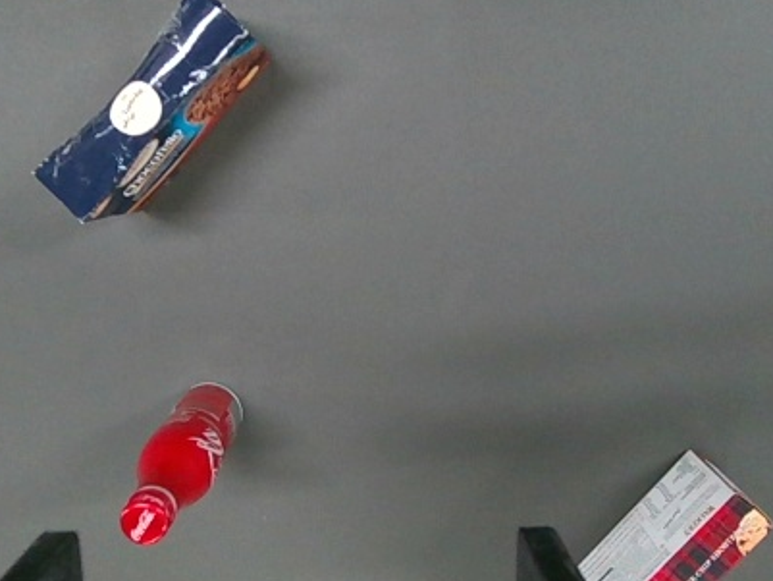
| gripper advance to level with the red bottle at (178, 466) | 0.270 m |
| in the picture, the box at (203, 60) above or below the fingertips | above |
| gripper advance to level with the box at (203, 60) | 0.276 m |
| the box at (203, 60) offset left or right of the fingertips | 0.067 m to the left |
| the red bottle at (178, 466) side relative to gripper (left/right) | left |
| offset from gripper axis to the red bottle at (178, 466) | 0.088 m to the left, 0.097 m down |
